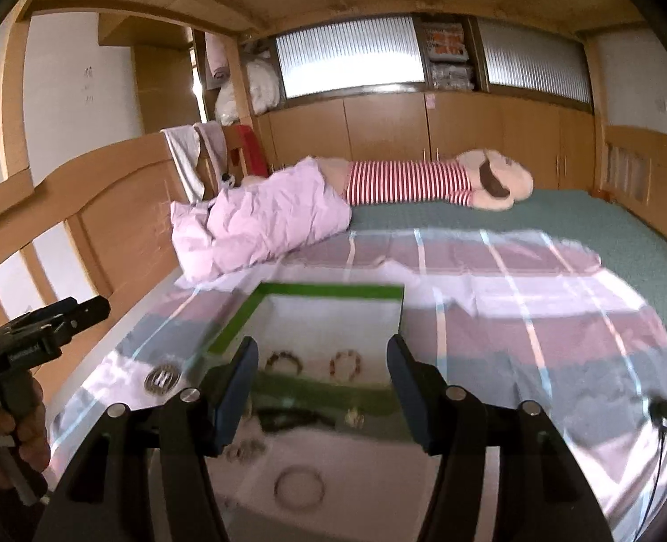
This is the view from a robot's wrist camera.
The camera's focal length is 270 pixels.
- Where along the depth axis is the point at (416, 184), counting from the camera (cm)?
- It's about 101.8cm away.
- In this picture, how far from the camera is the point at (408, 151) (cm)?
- Roughly 117.2cm from the viewpoint.
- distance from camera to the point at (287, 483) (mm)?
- 247mm, roughly.
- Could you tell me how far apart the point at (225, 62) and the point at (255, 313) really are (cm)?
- It's about 130.5cm.
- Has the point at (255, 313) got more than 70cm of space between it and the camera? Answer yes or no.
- No
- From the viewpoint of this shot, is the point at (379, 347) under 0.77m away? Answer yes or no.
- Yes
